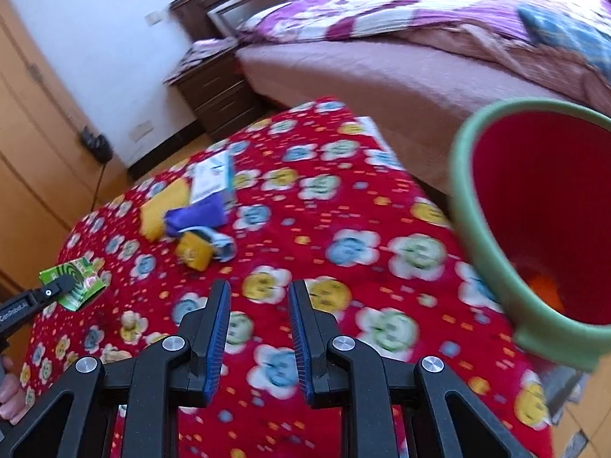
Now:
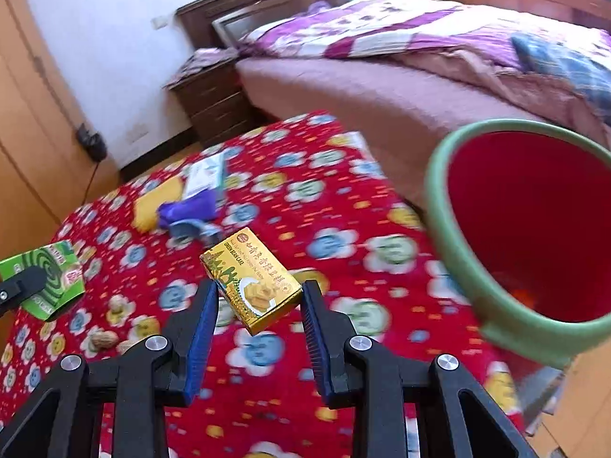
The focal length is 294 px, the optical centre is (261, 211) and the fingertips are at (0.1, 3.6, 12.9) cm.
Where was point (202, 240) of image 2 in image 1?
[213, 251]
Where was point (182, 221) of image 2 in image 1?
[190, 228]
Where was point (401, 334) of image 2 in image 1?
[431, 347]
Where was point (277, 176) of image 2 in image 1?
[287, 172]
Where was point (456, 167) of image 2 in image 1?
[480, 152]
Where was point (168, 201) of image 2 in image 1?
[175, 206]
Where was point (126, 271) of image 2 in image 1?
[136, 283]
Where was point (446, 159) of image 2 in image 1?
[470, 144]
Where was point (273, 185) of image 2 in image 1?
[284, 182]
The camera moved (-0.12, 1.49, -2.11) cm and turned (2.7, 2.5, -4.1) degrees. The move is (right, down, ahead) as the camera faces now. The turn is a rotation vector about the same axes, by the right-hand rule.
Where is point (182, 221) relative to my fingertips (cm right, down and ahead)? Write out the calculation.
Same point in image 1: (190, 228)
Lens distortion: small
Without the rotation = (190, 228) rotated by (-2.7, -2.5, 4.1) degrees = (174, 237)
Shift in y = 237 − 221 = 16 px
Pixels from centre = 237 − 211 = 26 px
Depth = (focal length × move down − pixels from centre × move ahead) / shift = (294 × 1.49 − 26 × (-2.11)) / 16 = (438.06 − (-54.86)) / 16 = 492.92 / 16 = 30.8 cm
Right of the camera ≈ -8.6 cm
Down from the camera ≈ 1.0 cm
Offset = (right, down, depth) − fingertips = (-8.6, 1.0, 30.8) − (0.1, 3.6, 12.9) = (-8.7, -2.6, 17.9) cm
Is that point where the fingertips would close? no
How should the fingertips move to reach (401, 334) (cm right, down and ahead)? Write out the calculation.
Same point in image 1: (431, 347)
Lens distortion: too large to triangulate
Depth ≈ 15.6 cm
Right of the camera ≈ 8.7 cm
Down from the camera ≈ 7.6 cm
Offset = (right, down, depth) − fingertips = (8.7, 7.6, 15.6) − (0.1, 3.6, 12.9) = (8.6, 4.0, 2.7) cm
Is that point where the fingertips would close? no
